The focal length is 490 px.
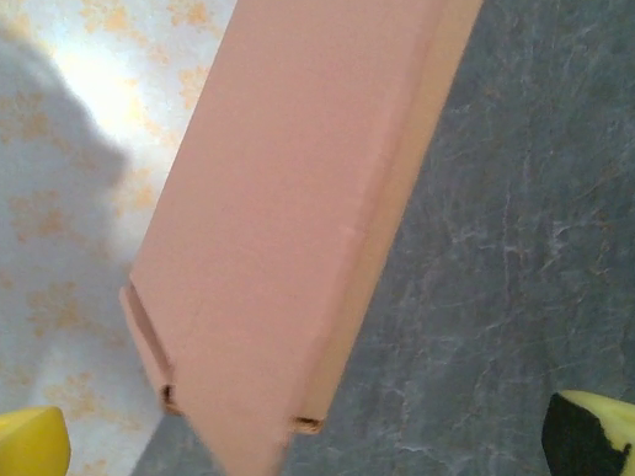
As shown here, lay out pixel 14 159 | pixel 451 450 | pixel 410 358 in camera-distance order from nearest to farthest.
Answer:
pixel 451 450 < pixel 410 358 < pixel 14 159

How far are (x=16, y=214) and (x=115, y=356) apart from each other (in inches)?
6.84

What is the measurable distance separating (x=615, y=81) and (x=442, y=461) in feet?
0.875

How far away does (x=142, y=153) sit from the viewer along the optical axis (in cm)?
51.7

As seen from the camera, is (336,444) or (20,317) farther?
(20,317)

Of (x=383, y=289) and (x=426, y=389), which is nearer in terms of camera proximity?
(x=426, y=389)

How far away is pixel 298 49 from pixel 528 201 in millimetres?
253

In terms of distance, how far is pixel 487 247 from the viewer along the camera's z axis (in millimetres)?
326

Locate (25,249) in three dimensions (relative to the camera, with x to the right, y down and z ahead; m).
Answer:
(-0.284, 0.011, 0.456)

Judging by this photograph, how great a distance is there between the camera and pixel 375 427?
1.020 feet

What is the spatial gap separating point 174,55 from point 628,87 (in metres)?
0.435

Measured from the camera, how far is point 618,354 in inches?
9.15

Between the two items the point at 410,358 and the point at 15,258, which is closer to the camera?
the point at 410,358

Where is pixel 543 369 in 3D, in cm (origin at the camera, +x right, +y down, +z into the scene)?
(11.7, 6.8, 25.4)

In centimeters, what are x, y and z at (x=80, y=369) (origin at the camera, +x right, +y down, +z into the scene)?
(-24.3, 13.5, 48.5)

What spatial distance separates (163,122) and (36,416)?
49.1 centimetres

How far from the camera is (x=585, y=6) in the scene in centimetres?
39.0

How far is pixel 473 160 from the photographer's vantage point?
0.387m

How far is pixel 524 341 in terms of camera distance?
270 mm

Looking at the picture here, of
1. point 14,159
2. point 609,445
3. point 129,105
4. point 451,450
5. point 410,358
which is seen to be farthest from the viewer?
point 129,105

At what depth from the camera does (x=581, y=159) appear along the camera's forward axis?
0.311 m

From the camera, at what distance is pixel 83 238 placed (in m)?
0.485

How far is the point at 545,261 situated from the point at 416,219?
0.409 feet
